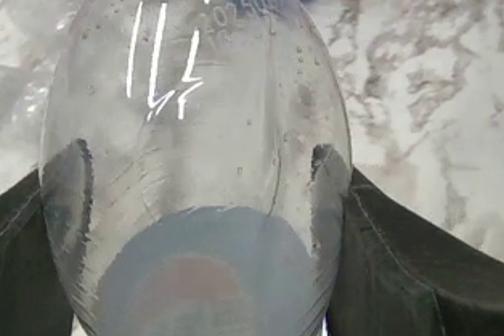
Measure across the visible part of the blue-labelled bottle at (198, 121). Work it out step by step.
True size ≈ 5.2 cm
Endpoints: (45, 121), (345, 121)
Apparent size = 345 - 45 = 300 px
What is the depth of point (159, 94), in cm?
9.3
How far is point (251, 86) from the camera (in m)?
0.095
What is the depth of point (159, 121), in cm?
9.3
